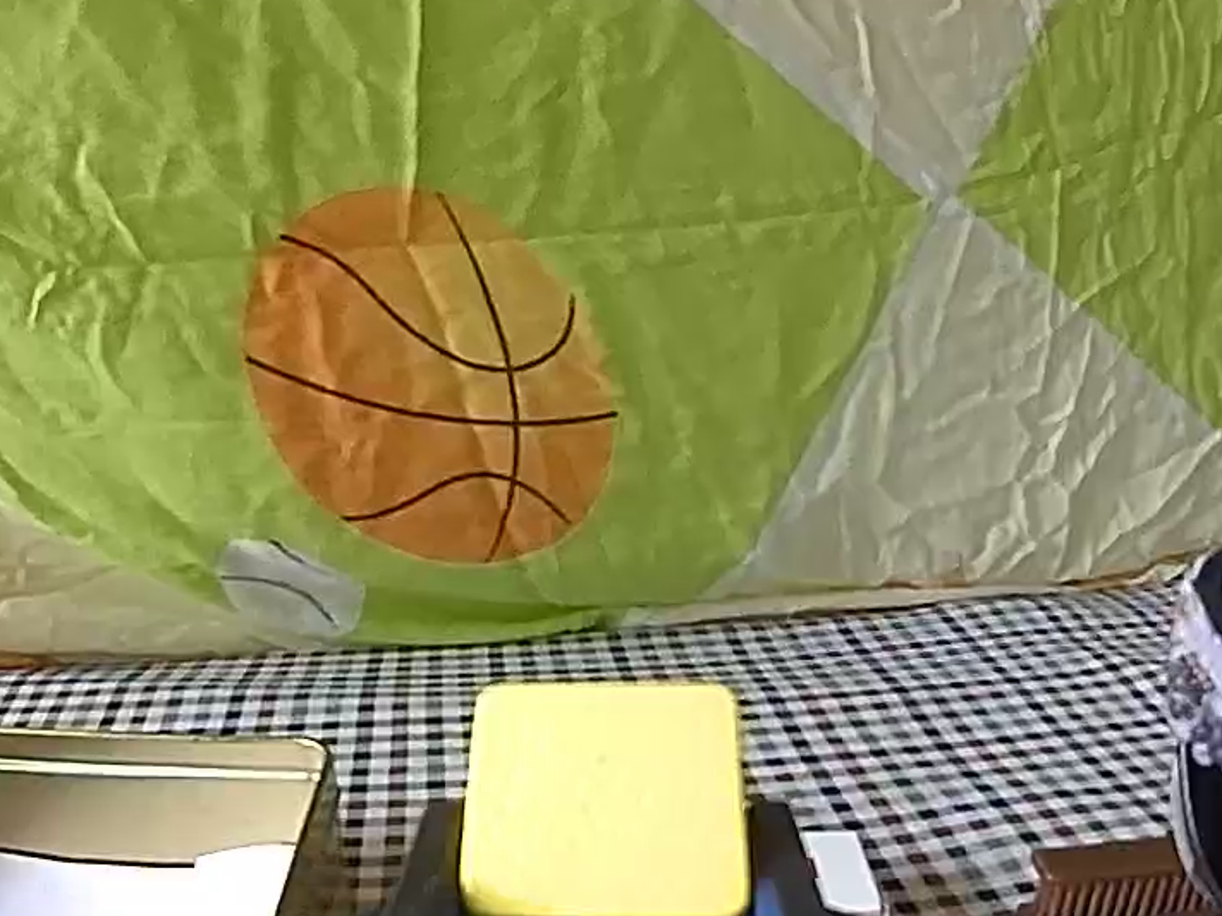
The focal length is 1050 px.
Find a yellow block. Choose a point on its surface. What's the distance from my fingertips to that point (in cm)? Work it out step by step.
Where the fingertips would meet: at (602, 842), depth ≈ 13.1 cm
Yellow block: at (600, 808), depth ≈ 10.6 cm
Ahead = object depth - fingertip depth = 10.6 - 13.1 = -2.5 cm
Right of the fingertips ≈ 0.0 cm
Down from the fingertips ≈ -1.0 cm
Straight-line distance = √(ahead² + right² + down²) = √((-2.5)² + 0.0² + (-1.0)²) = 2.7 cm
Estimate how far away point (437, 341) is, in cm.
41.2
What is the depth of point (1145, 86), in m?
0.46
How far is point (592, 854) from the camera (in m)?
0.10
